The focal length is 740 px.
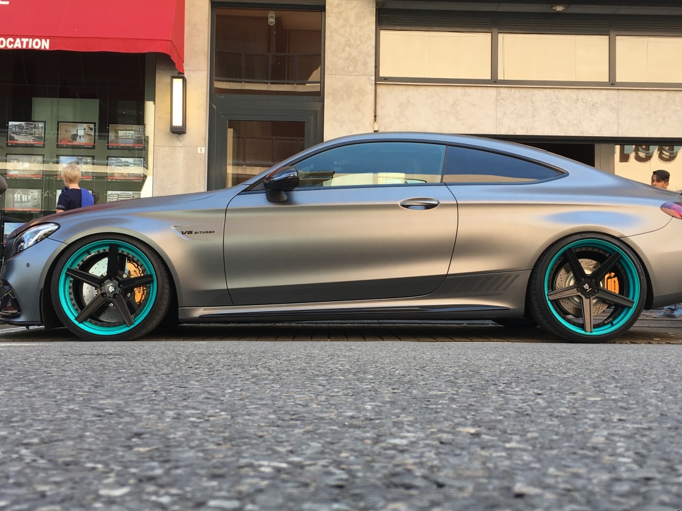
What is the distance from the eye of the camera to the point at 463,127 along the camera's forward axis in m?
10.5

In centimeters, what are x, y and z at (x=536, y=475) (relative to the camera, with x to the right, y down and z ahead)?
(34, 38, 127)

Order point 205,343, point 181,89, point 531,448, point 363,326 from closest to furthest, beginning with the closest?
point 531,448 → point 205,343 → point 363,326 → point 181,89

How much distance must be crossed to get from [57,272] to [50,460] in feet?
12.3

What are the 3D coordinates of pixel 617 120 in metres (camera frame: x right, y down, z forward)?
(4.01, -1.96, 10.58)

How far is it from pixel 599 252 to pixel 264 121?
6.60 meters

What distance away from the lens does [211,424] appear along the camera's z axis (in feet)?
5.63

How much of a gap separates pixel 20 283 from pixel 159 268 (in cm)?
93

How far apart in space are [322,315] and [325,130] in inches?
240

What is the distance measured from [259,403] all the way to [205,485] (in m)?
0.83

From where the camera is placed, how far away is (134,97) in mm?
10513

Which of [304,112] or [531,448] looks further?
[304,112]

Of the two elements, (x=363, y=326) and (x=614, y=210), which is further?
(x=363, y=326)

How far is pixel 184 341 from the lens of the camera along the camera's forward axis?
481 cm

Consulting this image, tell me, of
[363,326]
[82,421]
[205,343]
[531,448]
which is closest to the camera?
[531,448]

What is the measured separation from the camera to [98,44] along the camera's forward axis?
30.2 ft

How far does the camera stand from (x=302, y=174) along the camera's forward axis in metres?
5.20

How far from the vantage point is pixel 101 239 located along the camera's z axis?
4893 millimetres

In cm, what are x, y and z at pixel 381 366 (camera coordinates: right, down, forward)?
(16, 44, 295)

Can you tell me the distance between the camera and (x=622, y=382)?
2445mm

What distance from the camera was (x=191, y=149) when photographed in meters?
10.4

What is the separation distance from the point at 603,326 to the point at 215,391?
346 cm

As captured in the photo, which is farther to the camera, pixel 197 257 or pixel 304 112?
pixel 304 112
